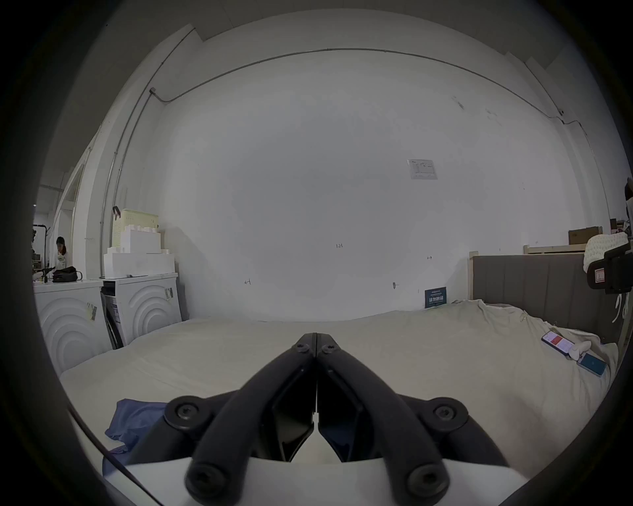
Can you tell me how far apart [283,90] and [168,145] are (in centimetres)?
135.7

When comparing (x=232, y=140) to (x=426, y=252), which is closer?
(x=426, y=252)

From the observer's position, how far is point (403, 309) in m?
1.122

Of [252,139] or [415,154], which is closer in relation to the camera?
[415,154]

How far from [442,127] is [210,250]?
2151 mm

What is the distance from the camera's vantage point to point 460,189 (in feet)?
3.597

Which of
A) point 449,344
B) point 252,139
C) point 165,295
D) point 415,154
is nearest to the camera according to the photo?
point 449,344

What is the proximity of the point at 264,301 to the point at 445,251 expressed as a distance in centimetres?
130.0

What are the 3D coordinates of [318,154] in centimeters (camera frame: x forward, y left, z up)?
(121.2, -1.1, 70.5)

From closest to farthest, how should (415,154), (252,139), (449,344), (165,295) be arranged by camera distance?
(449,344)
(165,295)
(415,154)
(252,139)

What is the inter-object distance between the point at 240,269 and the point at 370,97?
175.4cm

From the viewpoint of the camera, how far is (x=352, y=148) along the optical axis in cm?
119.1

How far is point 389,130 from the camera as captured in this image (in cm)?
116.8

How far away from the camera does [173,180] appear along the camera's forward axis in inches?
53.19

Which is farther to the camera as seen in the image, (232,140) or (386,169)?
(232,140)

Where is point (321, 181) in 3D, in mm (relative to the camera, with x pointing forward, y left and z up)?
(1204, -33, 487)

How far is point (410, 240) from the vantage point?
3.721 feet

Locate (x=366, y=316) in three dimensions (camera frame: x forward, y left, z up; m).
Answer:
(1.145, -0.319, -0.411)

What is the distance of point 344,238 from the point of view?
1.177 metres

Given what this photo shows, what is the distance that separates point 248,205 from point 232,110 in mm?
1067

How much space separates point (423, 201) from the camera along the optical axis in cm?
113.2

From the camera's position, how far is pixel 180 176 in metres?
1.342

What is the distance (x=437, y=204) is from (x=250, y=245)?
1.359 meters
